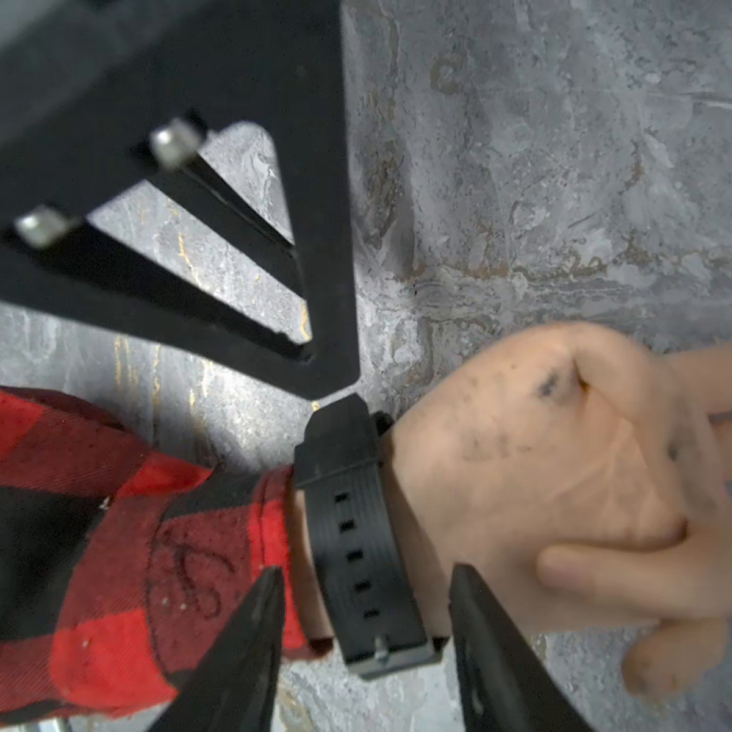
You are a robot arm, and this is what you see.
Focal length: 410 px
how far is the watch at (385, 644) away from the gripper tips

That's about 29 mm.

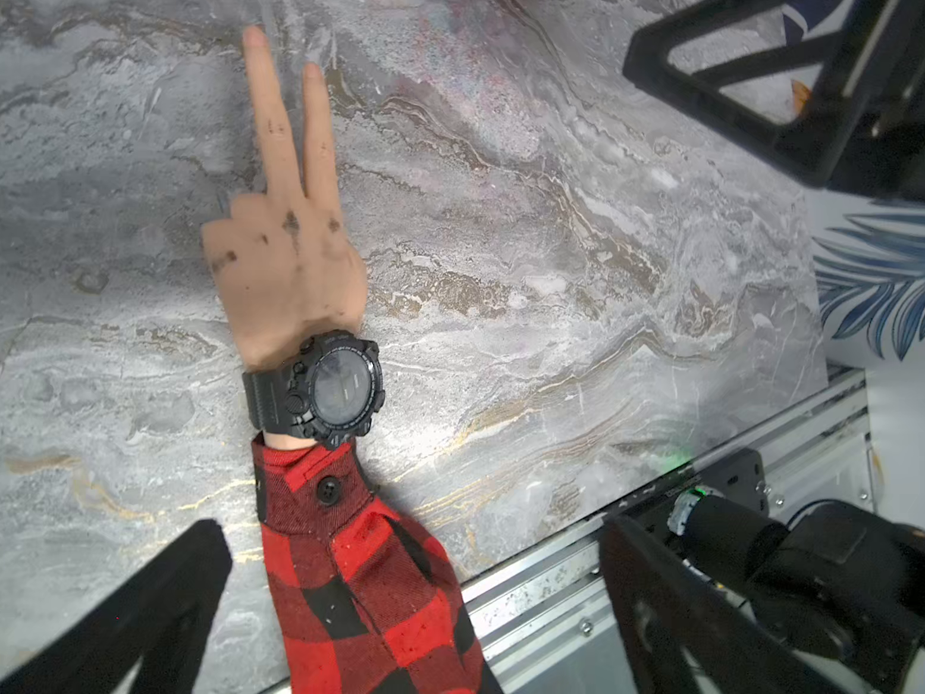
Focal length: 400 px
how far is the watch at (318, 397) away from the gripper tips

That's about 108 mm.

